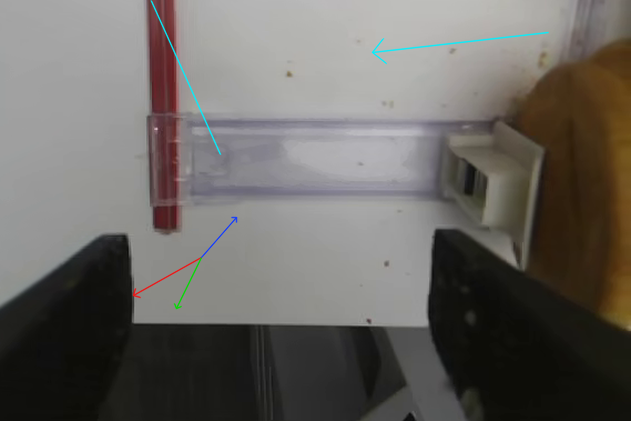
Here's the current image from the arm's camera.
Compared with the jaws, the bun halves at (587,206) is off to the right.
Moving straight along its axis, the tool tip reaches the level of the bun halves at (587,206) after 3.6cm.
